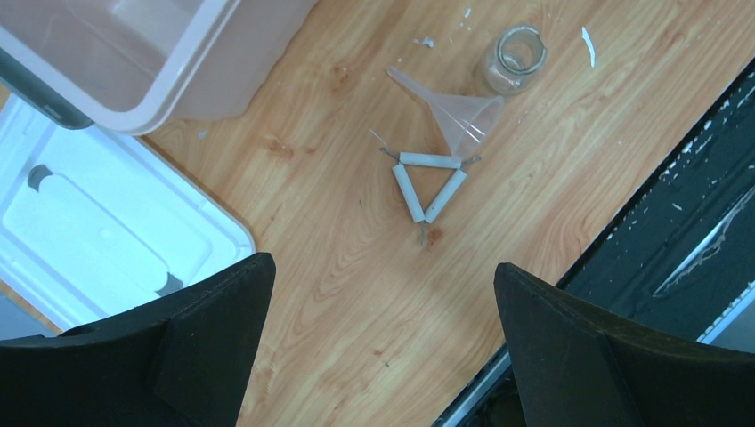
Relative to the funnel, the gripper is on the left.
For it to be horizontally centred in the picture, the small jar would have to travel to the left.
